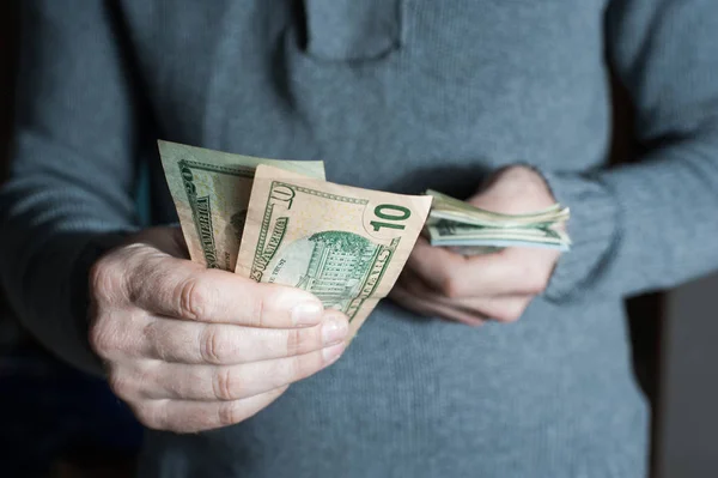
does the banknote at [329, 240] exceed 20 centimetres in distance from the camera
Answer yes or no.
yes
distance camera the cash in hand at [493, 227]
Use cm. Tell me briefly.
48.0 centimetres, roughly.
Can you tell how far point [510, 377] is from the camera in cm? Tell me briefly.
That's 54.9 centimetres.
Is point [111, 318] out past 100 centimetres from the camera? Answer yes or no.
no
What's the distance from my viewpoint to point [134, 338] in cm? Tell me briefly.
Approximately 45.9 centimetres.
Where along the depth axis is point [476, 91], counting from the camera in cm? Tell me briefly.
I'd estimate 54.2 centimetres.
